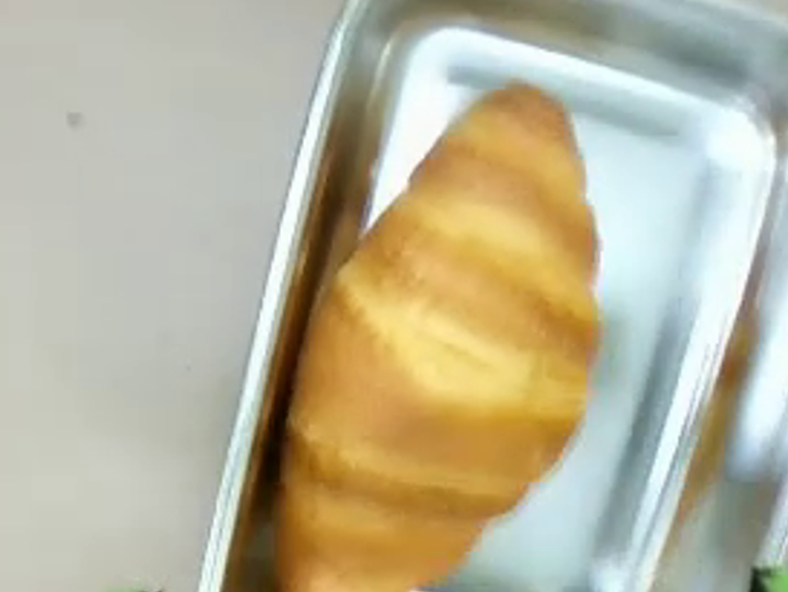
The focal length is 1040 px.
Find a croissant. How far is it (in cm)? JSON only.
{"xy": [454, 333], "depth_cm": 22.5}
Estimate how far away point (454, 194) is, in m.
0.229
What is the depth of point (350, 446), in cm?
23.2
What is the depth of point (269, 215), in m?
0.264
